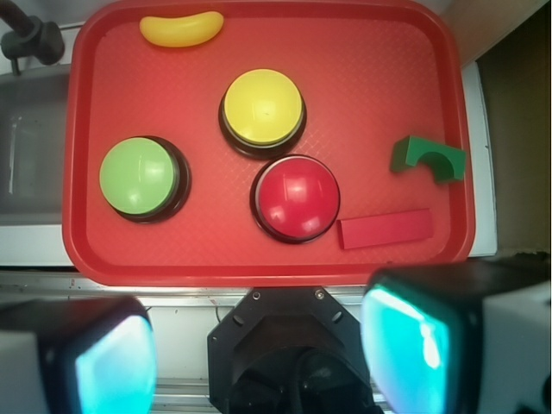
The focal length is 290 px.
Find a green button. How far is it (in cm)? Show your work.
Location: (136, 172)
Opposite edges: (109, 203), (164, 148)
Apparent size = √((164 - 109)² + (203 - 148)²) = 78 px
Real size ≈ 6.9 cm
Depth = focal length · real size / apparent size = 290 · 6.9 / 78 = 25.7 cm
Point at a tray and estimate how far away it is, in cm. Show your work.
Location: (373, 66)
Opposite edges: (66, 143), (467, 143)
Apparent size = 467 - 66 = 401 px
Real size ≈ 39.9 cm
Depth = focal length · real size / apparent size = 290 · 39.9 / 401 = 28.9 cm
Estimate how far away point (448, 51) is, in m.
0.28
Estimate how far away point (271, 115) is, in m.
0.25
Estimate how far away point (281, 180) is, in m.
0.25
